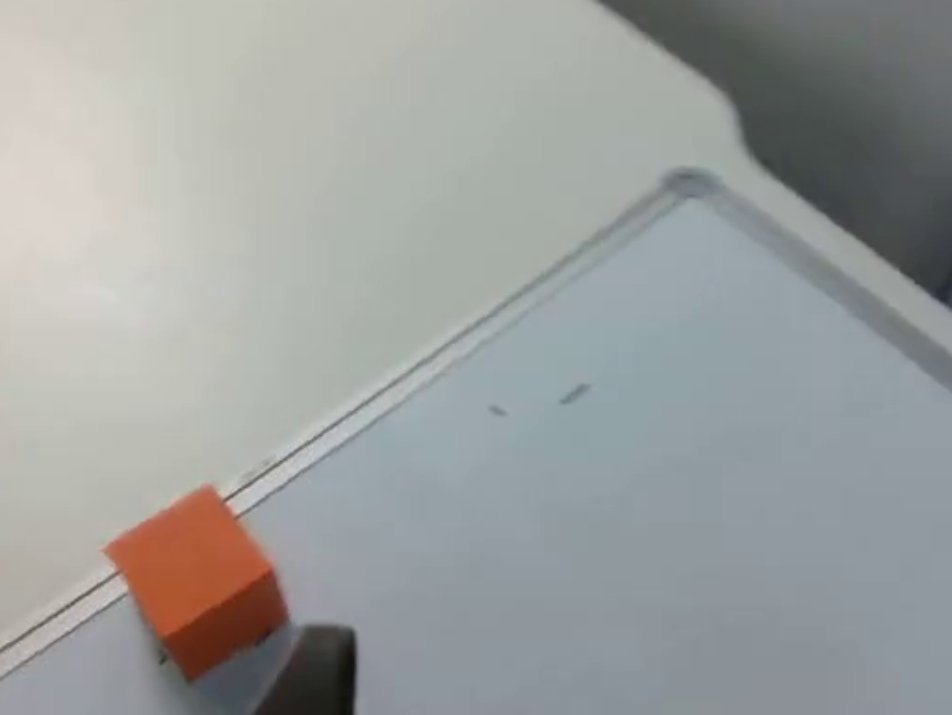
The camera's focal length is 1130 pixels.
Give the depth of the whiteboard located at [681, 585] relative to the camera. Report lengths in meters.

0.495 m

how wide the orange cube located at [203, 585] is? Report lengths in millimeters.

50 mm

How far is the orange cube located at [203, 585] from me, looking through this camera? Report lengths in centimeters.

44.0 cm

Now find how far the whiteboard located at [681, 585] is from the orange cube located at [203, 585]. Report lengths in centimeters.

20.7 cm

